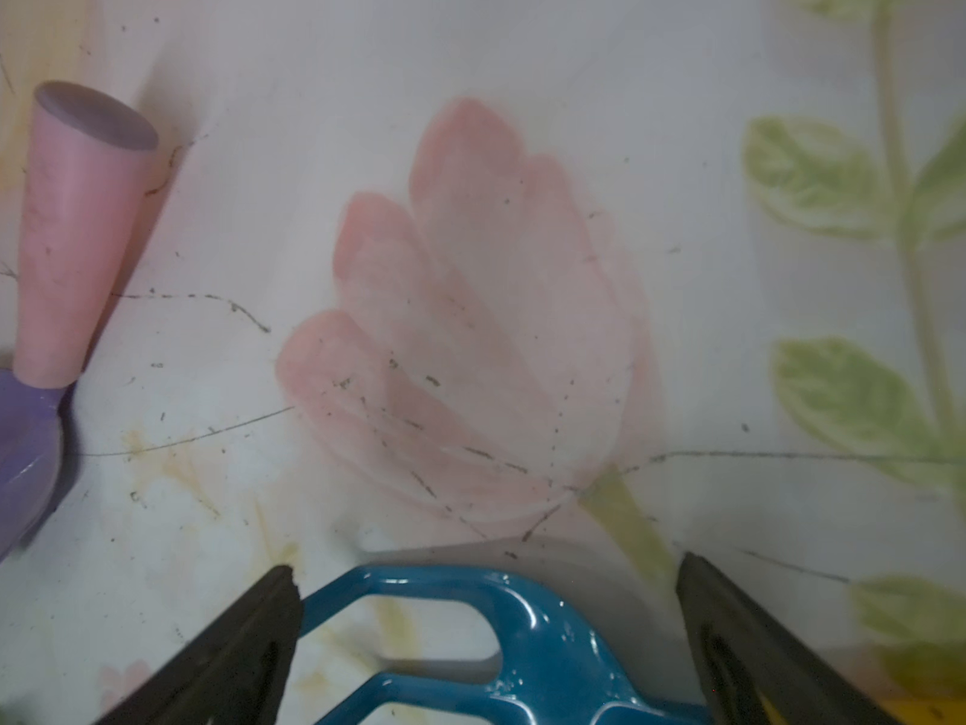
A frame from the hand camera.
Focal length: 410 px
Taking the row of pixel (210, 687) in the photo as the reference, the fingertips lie above it.
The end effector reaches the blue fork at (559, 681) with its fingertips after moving 1.9 cm right, 2.9 cm down and 0.4 cm back.
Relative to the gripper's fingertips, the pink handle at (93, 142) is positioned 10.5 cm left, 8.7 cm up and 5.6 cm forward.
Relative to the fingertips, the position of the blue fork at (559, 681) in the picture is lower.
